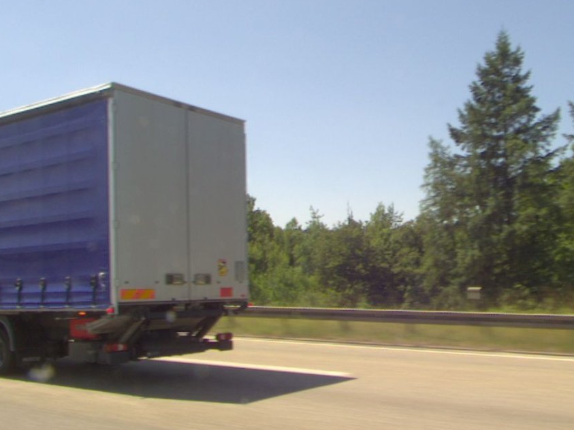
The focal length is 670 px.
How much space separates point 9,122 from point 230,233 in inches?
156

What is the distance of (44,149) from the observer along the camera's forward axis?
10.4 meters

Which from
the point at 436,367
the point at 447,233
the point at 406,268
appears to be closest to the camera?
the point at 436,367

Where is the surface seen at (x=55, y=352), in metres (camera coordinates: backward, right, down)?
(-10.32, -3.38, 1.98)

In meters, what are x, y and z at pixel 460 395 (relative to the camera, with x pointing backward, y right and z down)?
(-8.24, 2.22, 2.23)

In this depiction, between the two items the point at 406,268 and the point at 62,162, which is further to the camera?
the point at 406,268

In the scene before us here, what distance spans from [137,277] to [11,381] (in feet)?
9.03

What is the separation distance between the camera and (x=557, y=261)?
57.7 meters

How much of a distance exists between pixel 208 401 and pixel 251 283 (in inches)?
81.3

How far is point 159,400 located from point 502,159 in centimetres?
4915

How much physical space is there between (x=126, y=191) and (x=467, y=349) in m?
8.34

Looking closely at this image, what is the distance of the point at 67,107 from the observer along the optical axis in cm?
1020

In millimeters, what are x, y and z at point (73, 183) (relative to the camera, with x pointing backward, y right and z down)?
(-9920, -2943, -398)

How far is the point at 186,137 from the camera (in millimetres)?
9021

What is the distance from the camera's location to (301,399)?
8.15 metres

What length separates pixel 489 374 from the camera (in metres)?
10.1

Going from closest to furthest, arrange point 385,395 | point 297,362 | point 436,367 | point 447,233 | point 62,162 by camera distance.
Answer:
point 385,395, point 62,162, point 436,367, point 297,362, point 447,233

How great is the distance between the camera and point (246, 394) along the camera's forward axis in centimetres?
849

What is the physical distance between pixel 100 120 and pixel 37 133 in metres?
1.46

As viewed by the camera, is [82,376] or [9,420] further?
[82,376]

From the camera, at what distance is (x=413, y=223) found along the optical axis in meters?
67.6

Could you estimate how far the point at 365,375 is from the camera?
10115 millimetres
